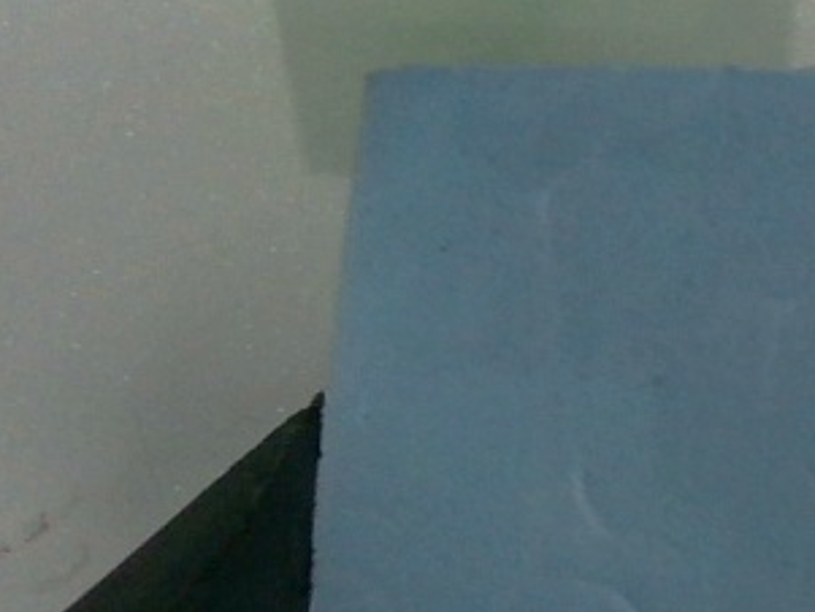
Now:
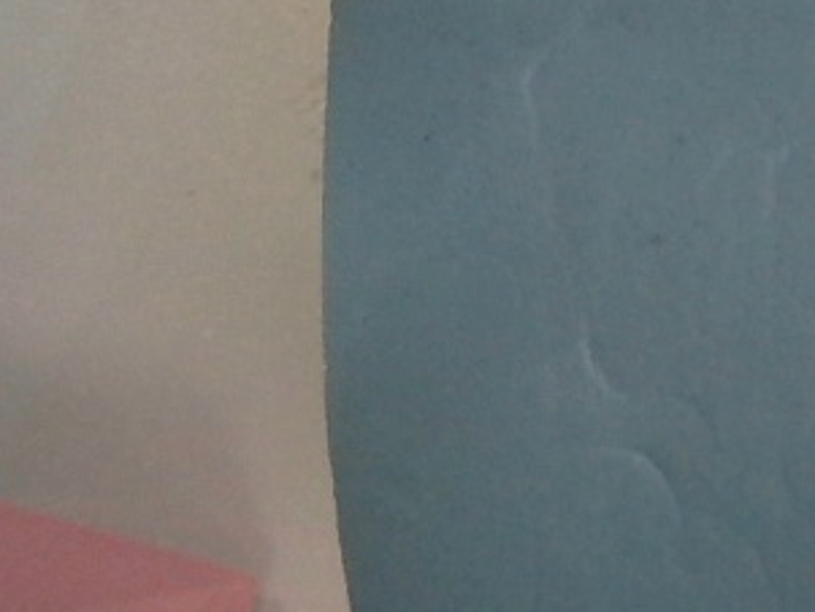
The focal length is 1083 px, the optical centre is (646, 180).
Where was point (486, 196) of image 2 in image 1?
moved
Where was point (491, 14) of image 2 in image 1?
moved
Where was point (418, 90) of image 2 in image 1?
moved
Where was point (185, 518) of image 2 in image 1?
out of view
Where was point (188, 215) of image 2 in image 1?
out of view
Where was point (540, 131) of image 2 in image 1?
moved
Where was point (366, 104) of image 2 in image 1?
moved
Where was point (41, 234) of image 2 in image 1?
out of view
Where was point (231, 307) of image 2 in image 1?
out of view
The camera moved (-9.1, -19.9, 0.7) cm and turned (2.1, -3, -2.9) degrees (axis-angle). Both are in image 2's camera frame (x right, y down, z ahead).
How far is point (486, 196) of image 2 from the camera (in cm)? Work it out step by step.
In image 1: it moved, so can't triangulate
Depth by eye ≈ 6.3 cm
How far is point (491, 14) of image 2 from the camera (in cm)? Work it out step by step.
In image 1: it moved, so can't triangulate
Depth by eye ≈ 6.6 cm
